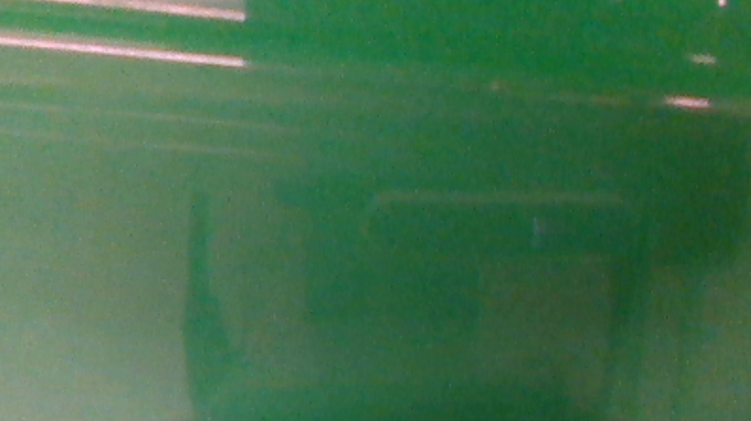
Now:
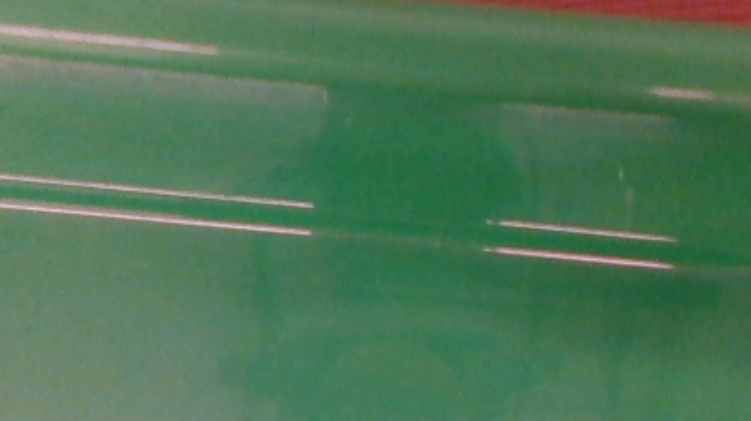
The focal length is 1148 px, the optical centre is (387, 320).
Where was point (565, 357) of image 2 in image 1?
[690, 268]
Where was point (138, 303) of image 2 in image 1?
[18, 182]
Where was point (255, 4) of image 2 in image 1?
out of view
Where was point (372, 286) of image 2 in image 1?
[388, 155]
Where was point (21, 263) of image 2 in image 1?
out of view
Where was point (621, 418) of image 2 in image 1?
out of view
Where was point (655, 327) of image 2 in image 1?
out of view
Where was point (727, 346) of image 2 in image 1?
out of view
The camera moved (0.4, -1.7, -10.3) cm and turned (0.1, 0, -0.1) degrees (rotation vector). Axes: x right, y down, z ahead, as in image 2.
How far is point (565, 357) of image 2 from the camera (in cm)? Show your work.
Same point in image 1: (690, 268)
Lens distortion: small
With the camera's turn undone = (690, 268) rotated by (-0.1, 0, 0.1) degrees = (690, 271)
Shift in x = 690 − 565 = 125 px
Pixels from centre = 690 − 387 = 303 px
Depth = (focal length × move right − pixels from centre × move ahead) ÷ shift = (1148 × 0.4 − 303 × (-10.3)) ÷ 125 = (459.2 − (-3120.9)) ÷ 125 = 3580.1 ÷ 125 = 28.6 cm
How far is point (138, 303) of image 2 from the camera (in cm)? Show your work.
Same point in image 1: (18, 182)
Lens distortion: small
With the camera's turn undone = (18, 182) rotated by (-0.1, 0, 0.1) degrees = (18, 183)
Shift in x = 18 − 138 = -120 px
Pixels from centre = 18 − 387 = -369 px
Depth = (focal length × move right − pixels from centre × move ahead) ÷ shift = (1148 × 0.4 − (-369) × (-10.3)) ÷ (-120) = (459.2 − 3800.7) ÷ (-120) = -3341.5 ÷ (-120) = 27.8 cm
